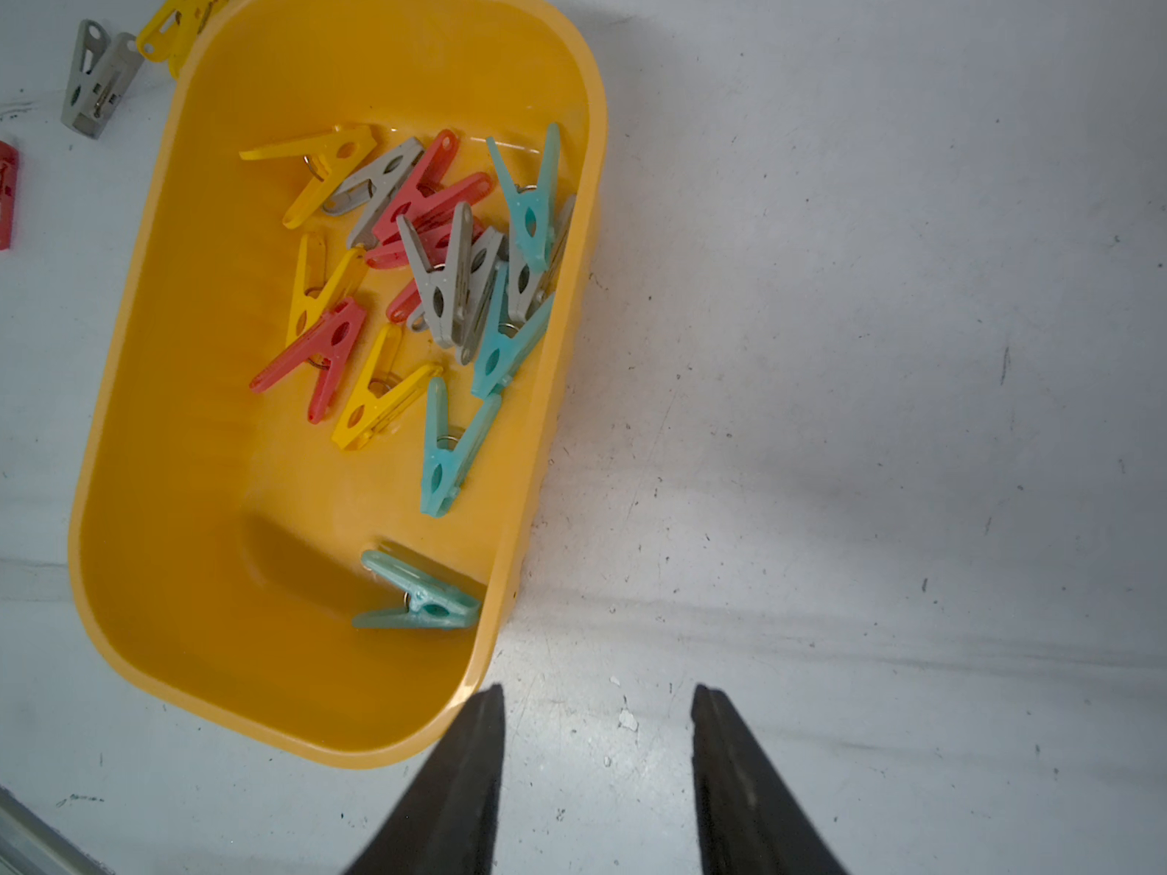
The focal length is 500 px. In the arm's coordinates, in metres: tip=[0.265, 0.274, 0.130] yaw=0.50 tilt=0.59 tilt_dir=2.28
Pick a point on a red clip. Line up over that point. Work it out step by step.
Red clip: at (328, 342)
Where the gripper would land: (641, 597)
Error right in the image ≈ -0.139 m
Error up in the image ≈ 0.102 m
Image right, in the arm's axes = (cos(yaw), sin(yaw)) = (cos(0.50), sin(0.50)) = (0.878, 0.479)
Image up, in the arm's axes = (-sin(yaw), cos(yaw)) = (-0.479, 0.878)
Move = error right × image right + error up × image up = -0.139 × (0.878, 0.479) + 0.102 × (-0.479, 0.878) = (-0.171, 0.023) m
New position = tip + move = (0.265, 0.274) + (-0.171, 0.023) = (0.094, 0.297) m
Length of the move = √((-0.171)² + 0.023²) = 0.173 m
Lined up before moving (within 0.02 m)? 0.173 ≥ 0.02, so no
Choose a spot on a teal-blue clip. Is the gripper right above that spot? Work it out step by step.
Teal-blue clip: at (441, 606)
Where the gripper would land: (641, 597)
Error right in the image ≈ -0.086 m
Error up in the image ≈ -0.005 m
Image right, in the arm's axes = (cos(yaw), sin(yaw)) = (cos(0.50), sin(0.50)) = (0.878, 0.479)
Image up, in the arm's axes = (-sin(yaw), cos(yaw)) = (-0.479, 0.878)
Move = error right × image right + error up × image up = -0.086 × (0.878, 0.479) + (-0.005) × (-0.479, 0.878) = (-0.073, -0.046) m
New position = tip + move = (0.265, 0.274) + (-0.073, -0.046) = (0.192, 0.228) m
Length of the move = √((-0.073)² + (-0.046)²) = 0.086 m
Lined up (within 0.02 m)? 0.086 ≥ 0.02, so no
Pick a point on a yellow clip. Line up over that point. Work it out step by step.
Yellow clip: at (333, 152)
Where the gripper would land: (641, 597)
Error right in the image ≈ -0.138 m
Error up in the image ≈ 0.181 m
Image right, in the arm's axes = (cos(yaw), sin(yaw)) = (cos(0.50), sin(0.50)) = (0.878, 0.479)
Image up, in the arm's axes = (-sin(yaw), cos(yaw)) = (-0.479, 0.878)
Move = error right × image right + error up × image up = -0.138 × (0.878, 0.479) + 0.181 × (-0.479, 0.878) = (-0.208, 0.093) m
New position = tip + move = (0.265, 0.274) + (-0.208, 0.093) = (0.057, 0.367) m
Length of the move = √((-0.208)² + 0.093²) = 0.228 m
Lined up before moving (within 0.02 m)? 0.228 ≥ 0.02, so no
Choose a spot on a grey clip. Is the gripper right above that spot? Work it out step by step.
Grey clip: at (107, 60)
Where the gripper would land: (641, 597)
Error right in the image ≈ -0.290 m
Error up in the image ≈ 0.255 m
Image right, in the arm's axes = (cos(yaw), sin(yaw)) = (cos(0.50), sin(0.50)) = (0.878, 0.479)
Image up, in the arm's axes = (-sin(yaw), cos(yaw)) = (-0.479, 0.878)
Move = error right × image right + error up × image up = -0.290 × (0.878, 0.479) + 0.255 × (-0.479, 0.878) = (-0.377, 0.085) m
New position = tip + move = (0.265, 0.274) + (-0.377, 0.085) = (-0.112, 0.359) m
Length of the move = √((-0.377)² + 0.085²) = 0.386 m
Lined up (within 0.02 m)? 0.386 ≥ 0.02, so no
